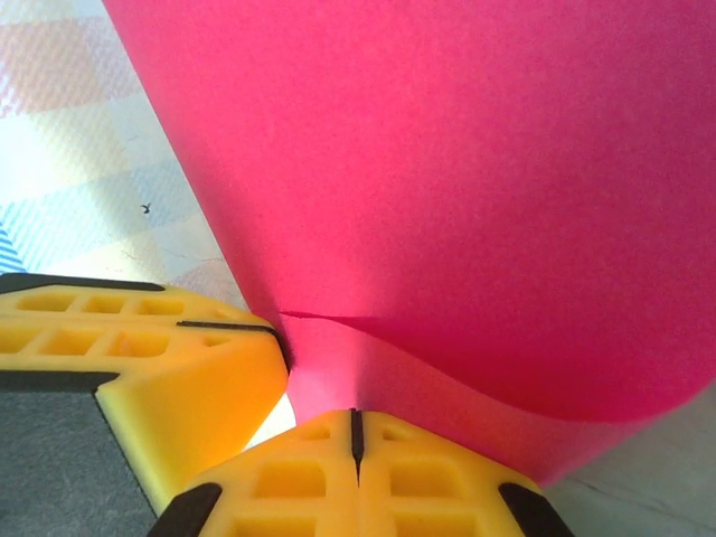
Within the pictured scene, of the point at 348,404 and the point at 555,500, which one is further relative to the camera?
the point at 348,404

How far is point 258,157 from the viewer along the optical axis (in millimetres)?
80

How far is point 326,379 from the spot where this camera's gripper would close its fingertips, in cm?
1.4

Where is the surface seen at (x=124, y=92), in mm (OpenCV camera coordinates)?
(-57, -45, 109)

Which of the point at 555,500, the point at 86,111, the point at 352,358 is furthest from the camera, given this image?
the point at 86,111

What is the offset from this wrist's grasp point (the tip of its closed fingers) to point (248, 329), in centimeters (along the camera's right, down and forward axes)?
(-2.5, -2.2, 0.7)

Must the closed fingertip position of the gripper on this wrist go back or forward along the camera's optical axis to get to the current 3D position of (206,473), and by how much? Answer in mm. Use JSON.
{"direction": "back", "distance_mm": 27}

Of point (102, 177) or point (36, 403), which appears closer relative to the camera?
point (36, 403)

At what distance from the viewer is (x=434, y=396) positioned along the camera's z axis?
0.242 ft

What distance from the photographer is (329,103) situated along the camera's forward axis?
2.46 inches

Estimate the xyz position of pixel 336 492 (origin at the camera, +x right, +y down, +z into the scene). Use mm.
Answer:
(-2, 31, 61)

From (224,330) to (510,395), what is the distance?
2.45 inches

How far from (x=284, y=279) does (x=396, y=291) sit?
3.1 centimetres

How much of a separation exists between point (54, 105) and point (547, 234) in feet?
0.576

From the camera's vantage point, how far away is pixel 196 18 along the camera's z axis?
75 mm

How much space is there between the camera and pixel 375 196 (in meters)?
0.064

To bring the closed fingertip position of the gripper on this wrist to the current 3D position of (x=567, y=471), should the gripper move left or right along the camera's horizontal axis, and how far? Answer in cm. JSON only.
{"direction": "right", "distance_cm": 2.9}

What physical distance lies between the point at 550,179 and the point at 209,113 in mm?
66

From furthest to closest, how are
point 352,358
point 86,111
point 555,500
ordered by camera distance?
point 86,111
point 352,358
point 555,500

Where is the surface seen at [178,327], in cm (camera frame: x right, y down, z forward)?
(-3.8, 1.3, 9.6)

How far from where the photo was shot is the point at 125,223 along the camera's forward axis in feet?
0.507

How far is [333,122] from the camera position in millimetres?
64

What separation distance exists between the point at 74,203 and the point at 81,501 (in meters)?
0.157

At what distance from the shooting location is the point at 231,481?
64 millimetres

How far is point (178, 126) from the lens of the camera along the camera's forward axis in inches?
3.80

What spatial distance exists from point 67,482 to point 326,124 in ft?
0.244

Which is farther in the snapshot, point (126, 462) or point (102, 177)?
point (102, 177)
